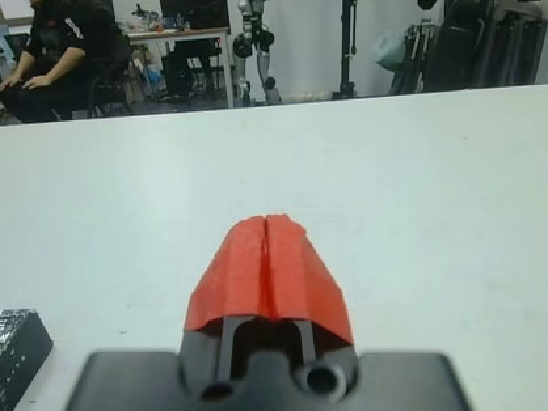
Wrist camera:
Depth estimate for the spot at x=236, y=169, please.
16.8 inches.
Can you tell if the spot at x=328, y=56 is more than 58 inches away from the camera? (Y/N)
Y.
Where along the depth axis is the spot at x=252, y=79, counting from the camera?
137.2 inches.
Quick one: depth of the spot at x=352, y=149?
18.3 inches.
Depth comparison between the spot at x=517, y=29 and the spot at x=79, y=283: which is farther?
The spot at x=517, y=29.
